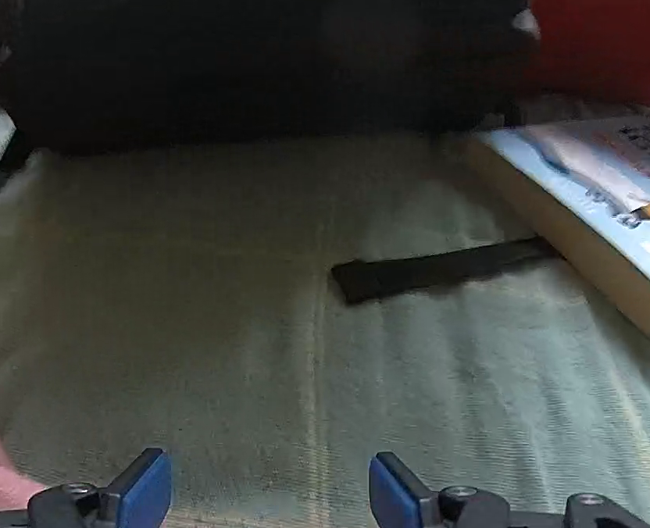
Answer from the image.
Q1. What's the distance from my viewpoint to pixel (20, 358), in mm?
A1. That's 226 mm.

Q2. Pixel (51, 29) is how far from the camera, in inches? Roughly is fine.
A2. Close to 10 in.

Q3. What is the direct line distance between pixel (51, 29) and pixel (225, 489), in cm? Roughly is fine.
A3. About 23 cm apart.

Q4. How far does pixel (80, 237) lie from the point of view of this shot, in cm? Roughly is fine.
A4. 30 cm from the camera.

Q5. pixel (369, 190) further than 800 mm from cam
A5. nope

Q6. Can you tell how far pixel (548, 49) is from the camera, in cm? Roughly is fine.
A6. About 48 cm from the camera.

